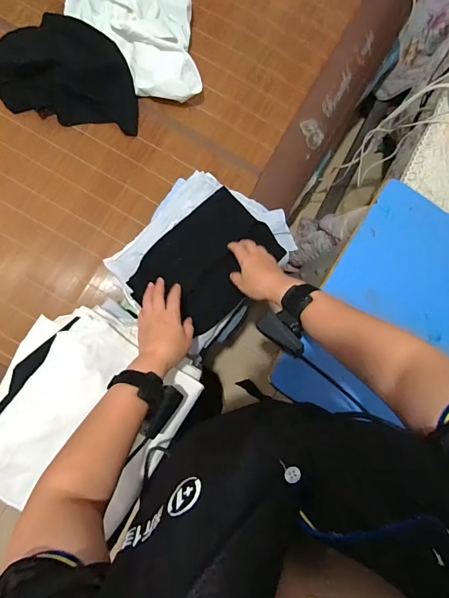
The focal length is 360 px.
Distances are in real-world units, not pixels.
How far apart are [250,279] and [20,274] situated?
1.926 ft

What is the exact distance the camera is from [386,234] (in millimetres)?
594

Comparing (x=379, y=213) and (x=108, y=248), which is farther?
(x=108, y=248)

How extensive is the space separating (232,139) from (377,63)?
0.514 meters

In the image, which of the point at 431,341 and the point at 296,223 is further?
the point at 296,223

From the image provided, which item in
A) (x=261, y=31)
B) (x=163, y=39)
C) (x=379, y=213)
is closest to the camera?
(x=379, y=213)

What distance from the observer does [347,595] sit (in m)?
0.192

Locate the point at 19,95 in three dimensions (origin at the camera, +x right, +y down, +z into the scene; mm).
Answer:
(-495, -495, 784)

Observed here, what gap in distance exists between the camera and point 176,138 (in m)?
0.890

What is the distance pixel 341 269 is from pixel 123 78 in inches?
28.18

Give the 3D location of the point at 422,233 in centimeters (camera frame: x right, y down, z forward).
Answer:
(33.1, -11.6, 61.1)

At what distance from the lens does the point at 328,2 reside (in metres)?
0.951

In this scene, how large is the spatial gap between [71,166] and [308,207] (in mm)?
882

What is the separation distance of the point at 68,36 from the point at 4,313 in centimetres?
67.7

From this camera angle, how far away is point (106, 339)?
57.4 cm

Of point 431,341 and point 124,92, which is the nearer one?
point 431,341

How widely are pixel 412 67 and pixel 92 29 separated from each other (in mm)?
995

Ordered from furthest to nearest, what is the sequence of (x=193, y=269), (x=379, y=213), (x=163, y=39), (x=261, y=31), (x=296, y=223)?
(x=296, y=223), (x=261, y=31), (x=163, y=39), (x=193, y=269), (x=379, y=213)

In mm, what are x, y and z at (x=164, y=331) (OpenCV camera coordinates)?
(-88, 42, 510)

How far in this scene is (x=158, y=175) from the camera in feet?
2.892

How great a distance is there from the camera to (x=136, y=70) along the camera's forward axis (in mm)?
822

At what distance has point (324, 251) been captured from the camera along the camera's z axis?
0.940 meters

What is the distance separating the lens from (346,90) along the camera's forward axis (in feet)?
3.180
